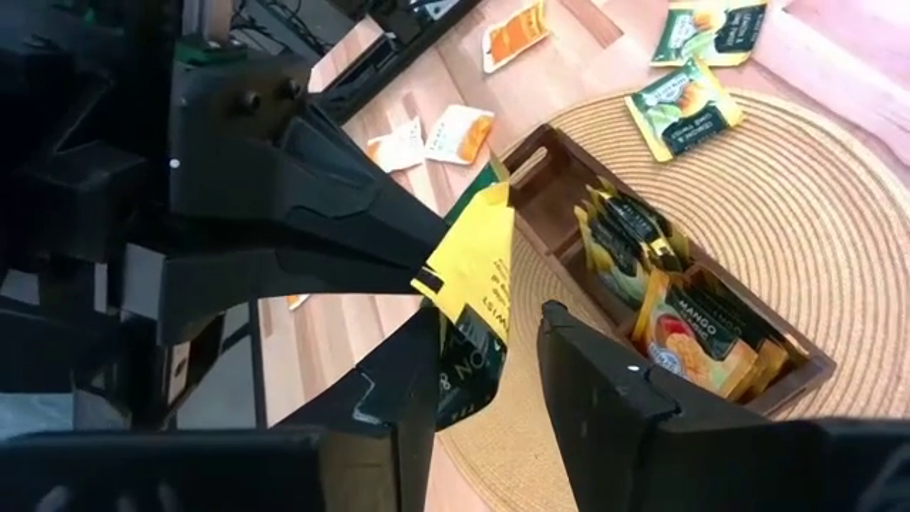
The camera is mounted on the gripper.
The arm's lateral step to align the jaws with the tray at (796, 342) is 6.1 in to the right.
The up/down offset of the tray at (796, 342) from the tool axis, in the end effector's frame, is 2.4 in down.
